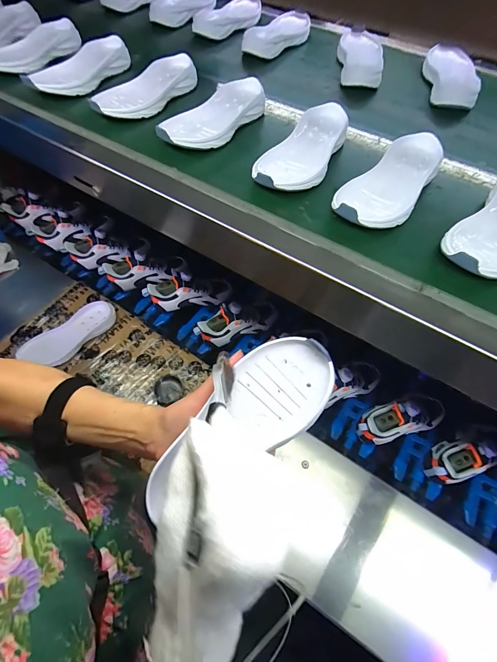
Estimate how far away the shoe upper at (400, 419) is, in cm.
64.5
